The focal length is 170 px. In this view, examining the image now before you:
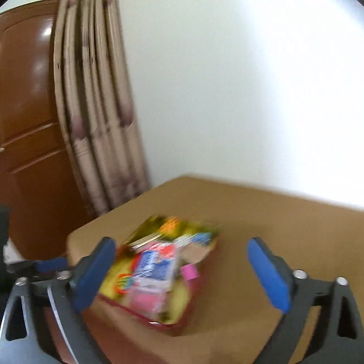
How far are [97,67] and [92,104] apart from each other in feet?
0.769

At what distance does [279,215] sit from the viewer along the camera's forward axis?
412mm

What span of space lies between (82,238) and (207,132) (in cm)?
60.3

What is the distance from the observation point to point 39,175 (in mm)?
713

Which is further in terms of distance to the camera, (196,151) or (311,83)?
(196,151)

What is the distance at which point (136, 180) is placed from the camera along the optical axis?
1.026 metres

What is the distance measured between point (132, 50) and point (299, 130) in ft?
2.950

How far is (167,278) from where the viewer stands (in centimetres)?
21.4

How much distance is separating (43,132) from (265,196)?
108.1 centimetres

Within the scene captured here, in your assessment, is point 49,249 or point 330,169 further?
point 49,249

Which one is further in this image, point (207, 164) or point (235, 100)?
point (207, 164)

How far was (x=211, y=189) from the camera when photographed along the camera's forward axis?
0.610 metres

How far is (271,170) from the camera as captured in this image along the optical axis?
1.871ft

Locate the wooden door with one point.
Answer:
[29, 112]

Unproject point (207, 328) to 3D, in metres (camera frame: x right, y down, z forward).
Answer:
(0.040, 0.220, 0.191)

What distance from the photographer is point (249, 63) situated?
0.443 metres

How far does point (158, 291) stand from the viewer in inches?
8.09

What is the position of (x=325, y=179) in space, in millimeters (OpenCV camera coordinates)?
(482, -15, 435)
